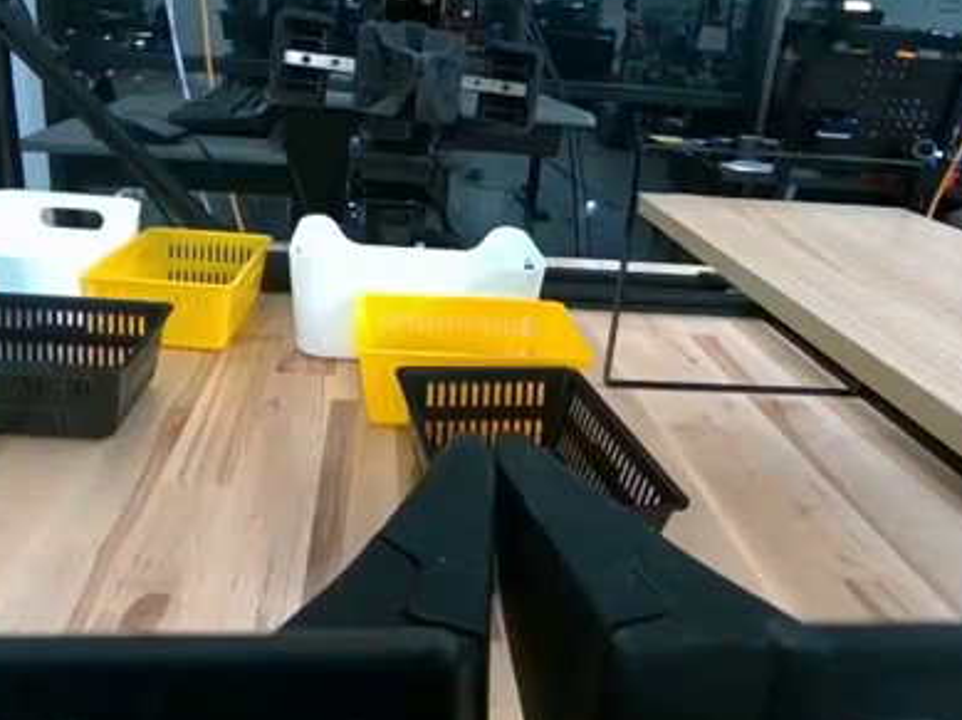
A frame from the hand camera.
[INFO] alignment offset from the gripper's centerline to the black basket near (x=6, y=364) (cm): left: 24.7; down: 12.4
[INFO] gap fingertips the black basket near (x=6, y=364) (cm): 42.4
